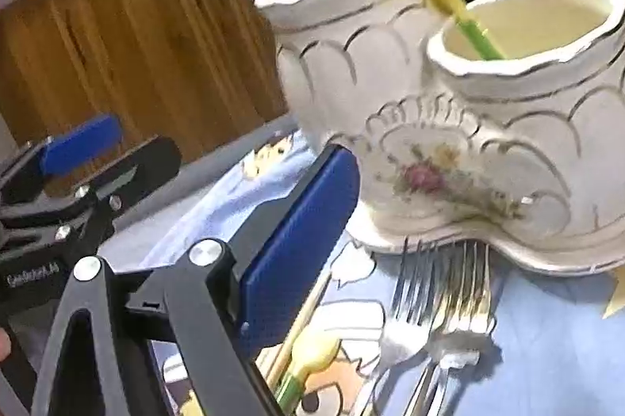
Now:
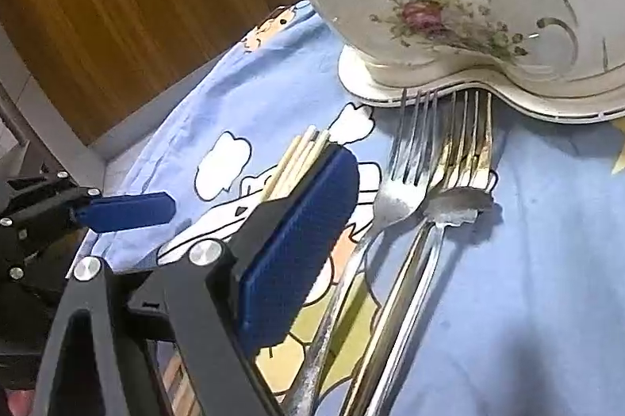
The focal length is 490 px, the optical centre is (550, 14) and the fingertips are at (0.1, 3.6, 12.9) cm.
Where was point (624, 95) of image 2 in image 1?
[614, 247]
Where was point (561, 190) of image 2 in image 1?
[557, 334]
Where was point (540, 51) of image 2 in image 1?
[535, 216]
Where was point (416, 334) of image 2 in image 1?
out of view
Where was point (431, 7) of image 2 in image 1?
[432, 171]
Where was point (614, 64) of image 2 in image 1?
[604, 222]
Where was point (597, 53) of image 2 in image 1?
[589, 217]
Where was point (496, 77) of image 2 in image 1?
[494, 230]
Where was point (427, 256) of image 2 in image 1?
[433, 392]
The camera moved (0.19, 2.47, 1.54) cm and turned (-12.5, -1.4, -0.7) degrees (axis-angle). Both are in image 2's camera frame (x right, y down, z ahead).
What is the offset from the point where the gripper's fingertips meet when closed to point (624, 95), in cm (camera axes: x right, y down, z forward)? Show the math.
Same point in image 1: (614, 247)
Lens distortion: too large to triangulate
Depth ≈ 19.1 cm
Right of the camera = (x − centre x) × depth ÷ focal length = (624 − 550) × 19.1 ÷ 490 = 2.9 cm
Down from the camera = (y − centre y) × depth ÷ focal length = (95 − 14) × 19.1 ÷ 490 = 3.2 cm
Offset = (right, down, depth) − fingertips = (2.9, 3.2, 19.1) − (0.1, 3.6, 12.9) = (2.8, -0.4, 6.2) cm
Between the fingers? no
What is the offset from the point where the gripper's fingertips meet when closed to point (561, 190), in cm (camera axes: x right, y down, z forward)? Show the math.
Same point in image 1: (557, 334)
Lens distortion: too large to triangulate
Depth ≈ 18.7 cm
Right of the camera ≈ 0.4 cm
Down from the camera ≈ 7.1 cm
Offset = (right, down, depth) − fingertips = (0.4, 7.1, 18.7) − (0.1, 3.6, 12.9) = (0.3, 3.5, 5.8) cm
Between the fingers? no
